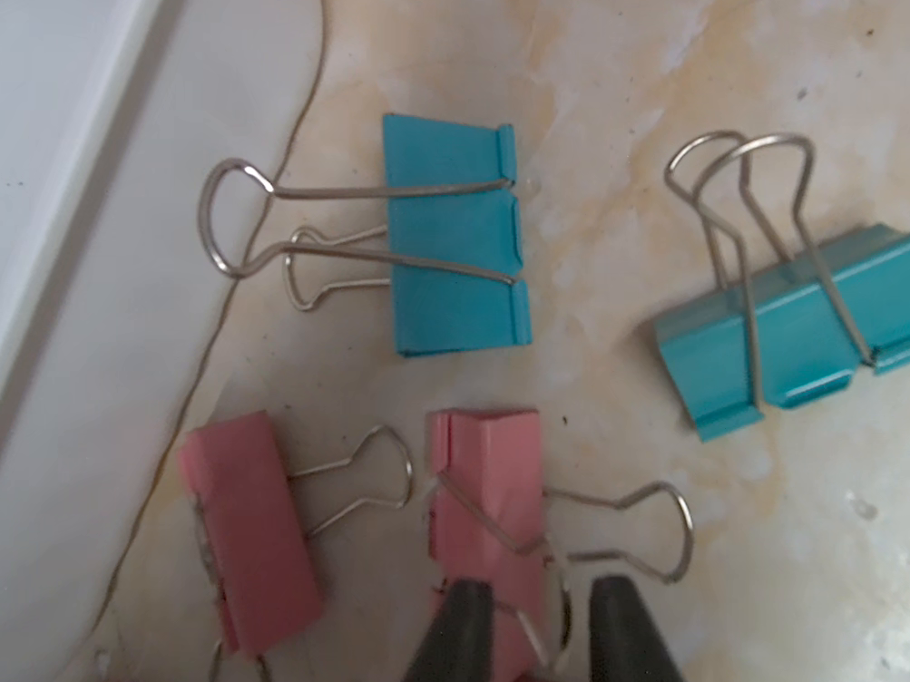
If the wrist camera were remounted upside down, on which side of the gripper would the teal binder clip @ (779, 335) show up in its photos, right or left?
left
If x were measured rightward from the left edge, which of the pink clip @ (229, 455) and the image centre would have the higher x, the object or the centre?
the centre
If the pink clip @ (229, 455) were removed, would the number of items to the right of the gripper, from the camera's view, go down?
no
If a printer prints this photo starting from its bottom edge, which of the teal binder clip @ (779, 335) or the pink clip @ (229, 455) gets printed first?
the pink clip
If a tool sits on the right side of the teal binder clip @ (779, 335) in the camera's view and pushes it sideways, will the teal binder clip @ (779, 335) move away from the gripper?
no
